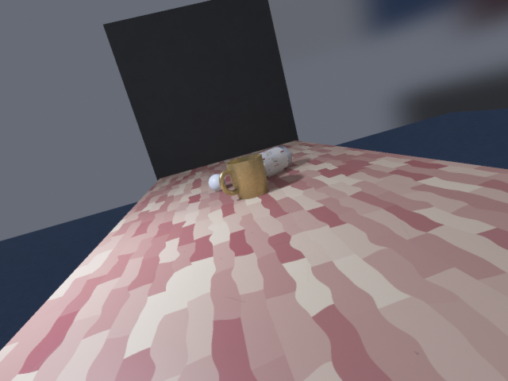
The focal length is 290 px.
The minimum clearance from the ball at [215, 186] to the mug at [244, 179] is 8.4 cm.
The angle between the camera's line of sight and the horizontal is 14°.
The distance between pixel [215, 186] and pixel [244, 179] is 15.1 cm.
